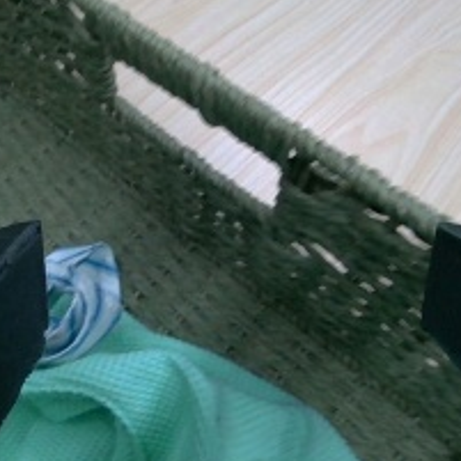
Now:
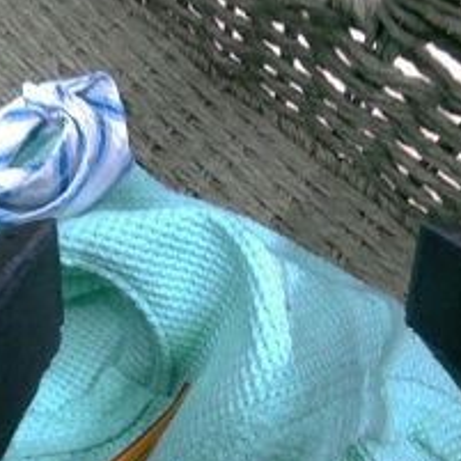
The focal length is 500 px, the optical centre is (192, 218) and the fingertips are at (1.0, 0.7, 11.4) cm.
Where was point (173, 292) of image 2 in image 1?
[146, 410]
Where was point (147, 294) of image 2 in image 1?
[128, 412]
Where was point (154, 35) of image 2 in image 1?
[140, 209]
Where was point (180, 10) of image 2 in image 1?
[157, 191]
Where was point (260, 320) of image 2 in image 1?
[198, 428]
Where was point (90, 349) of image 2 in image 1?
[89, 456]
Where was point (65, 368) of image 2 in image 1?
out of view
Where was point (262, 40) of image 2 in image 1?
[212, 216]
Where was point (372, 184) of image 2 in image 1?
[303, 319]
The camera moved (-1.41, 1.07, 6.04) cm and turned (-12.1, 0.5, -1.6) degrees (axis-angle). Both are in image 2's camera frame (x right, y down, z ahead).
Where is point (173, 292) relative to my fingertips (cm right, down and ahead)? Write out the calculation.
Same point in image 1: (146, 410)
Lens distortion: small
With the camera's turn undone = (146, 410) rotated by (12.1, -0.5, 1.6) degrees = (141, 295)
Parallax in x = 141 - 173 = -32 px
Pixels from centre = 141 - 192 = -51 px
Depth = (focal length · move right - pixels from centre · move ahead) / parallax = (500 · (-1.41) - (-51) · 6.04) / (-32) = (-705 - (-308.04)) / (-32) = -396.96 / (-32) = 12.4 cm
Right of the camera = (x - centre x) · depth / focal length = (173 - 192) · 12.4 / 500 = -0.5 cm
Down from the camera = (y - centre y) · depth / focal length = (292 - 218) · 12.4 / 500 = 1.8 cm
Offset = (right, down, depth) - fingertips = (-0.5, 1.8, 12.4) - (1.0, 0.7, 11.4) = (-1.5, 1.1, 1.0) cm
Would the fingertips close on that exact spot? maybe
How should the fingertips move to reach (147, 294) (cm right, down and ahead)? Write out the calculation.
Same point in image 1: (128, 412)
Lens distortion: small
With the camera's turn undone = (128, 412) rotated by (12.1, -0.5, 1.6) degrees = (124, 297)
Parallax in x = 124 - 147 = -23 px
Pixels from centre = 124 - 192 = -68 px
Depth = (focal length · move right - pixels from centre · move ahead) / parallax = (500 · (-1.41) - (-68) · 6.04) / (-23) = (-705 - (-410.72)) / (-23) = -294.28 / (-23) = 12.8 cm
Right of the camera = (x - centre x) · depth / focal length = (147 - 192) · 12.8 / 500 = -1.2 cm
Down from the camera = (y - centre y) · depth / focal length = (294 - 218) · 12.8 / 500 = 1.9 cm
Offset = (right, down, depth) - fingertips = (-1.2, 1.9, 12.8) - (1.0, 0.7, 11.4) = (-2.2, 1.2, 1.4) cm
Would the fingertips close on that exact spot? maybe
